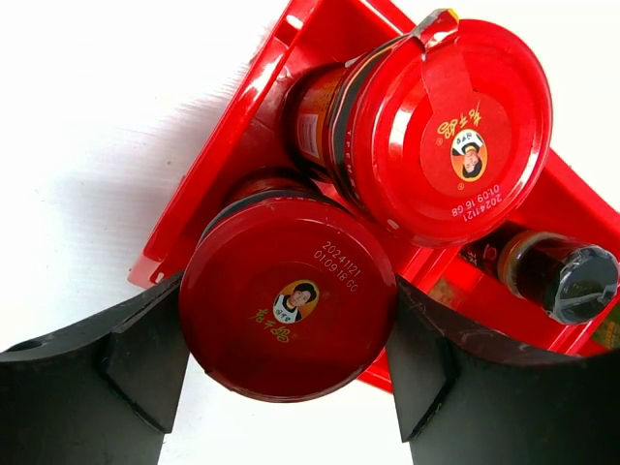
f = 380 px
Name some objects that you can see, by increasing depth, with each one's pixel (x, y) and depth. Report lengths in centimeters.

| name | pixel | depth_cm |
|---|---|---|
| small dark glass bottle | [573, 281] | 17.7 |
| red plastic basket | [309, 34] | 18.5 |

